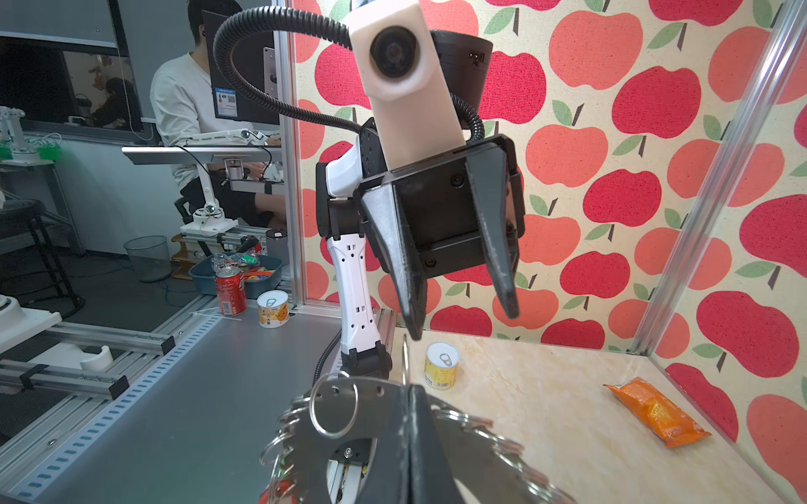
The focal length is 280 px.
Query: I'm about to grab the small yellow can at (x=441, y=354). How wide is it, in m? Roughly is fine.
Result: Around 0.07 meters, I'd say.
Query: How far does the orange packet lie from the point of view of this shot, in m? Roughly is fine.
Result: It's roughly 0.56 meters from the lens.
